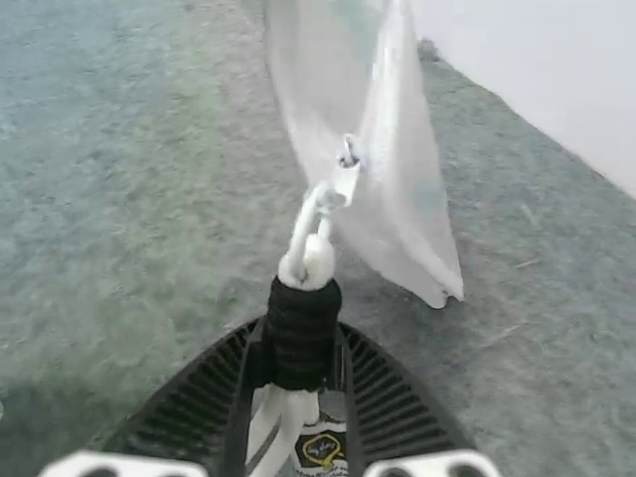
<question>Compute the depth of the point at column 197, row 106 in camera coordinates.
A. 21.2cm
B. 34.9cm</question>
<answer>B</answer>
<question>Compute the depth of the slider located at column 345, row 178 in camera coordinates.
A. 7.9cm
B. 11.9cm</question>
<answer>B</answer>
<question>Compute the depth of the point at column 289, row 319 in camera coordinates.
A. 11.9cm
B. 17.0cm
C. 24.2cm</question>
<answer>A</answer>
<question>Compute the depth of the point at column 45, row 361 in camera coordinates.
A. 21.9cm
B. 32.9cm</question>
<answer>A</answer>
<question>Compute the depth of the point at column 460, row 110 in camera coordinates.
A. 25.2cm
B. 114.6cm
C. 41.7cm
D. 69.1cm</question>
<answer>C</answer>
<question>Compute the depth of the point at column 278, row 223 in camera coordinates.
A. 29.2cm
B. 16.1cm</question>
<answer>A</answer>
